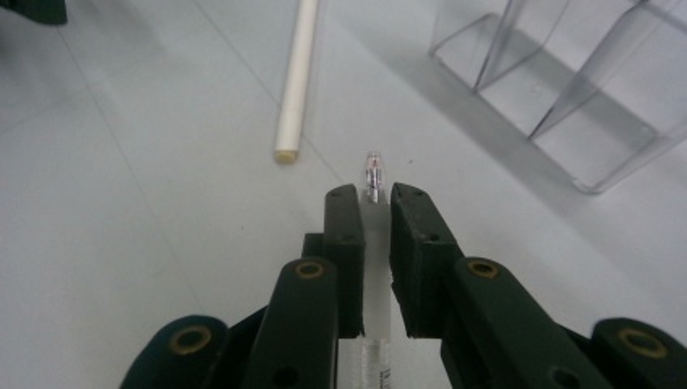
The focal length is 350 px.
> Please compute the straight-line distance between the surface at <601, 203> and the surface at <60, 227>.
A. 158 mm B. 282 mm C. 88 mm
B.
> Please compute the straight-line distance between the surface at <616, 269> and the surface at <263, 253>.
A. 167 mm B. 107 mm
A.
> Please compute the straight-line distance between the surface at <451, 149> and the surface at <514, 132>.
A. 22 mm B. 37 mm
B.
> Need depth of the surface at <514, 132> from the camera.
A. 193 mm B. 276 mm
A.
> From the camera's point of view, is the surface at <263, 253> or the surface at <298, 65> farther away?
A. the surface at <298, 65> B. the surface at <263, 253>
A.
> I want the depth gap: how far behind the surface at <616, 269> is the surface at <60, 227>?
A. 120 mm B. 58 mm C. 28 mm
C.
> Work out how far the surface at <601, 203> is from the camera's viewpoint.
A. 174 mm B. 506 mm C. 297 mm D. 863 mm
A.
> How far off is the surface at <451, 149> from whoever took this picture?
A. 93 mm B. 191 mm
B.
